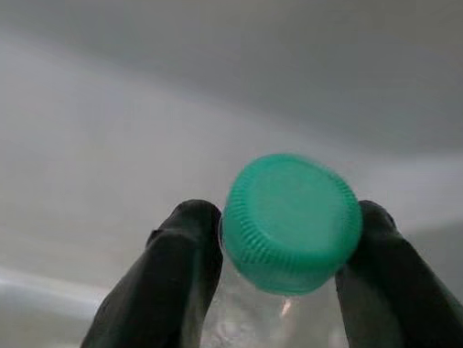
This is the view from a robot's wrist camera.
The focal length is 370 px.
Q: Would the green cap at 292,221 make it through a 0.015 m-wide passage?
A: No.
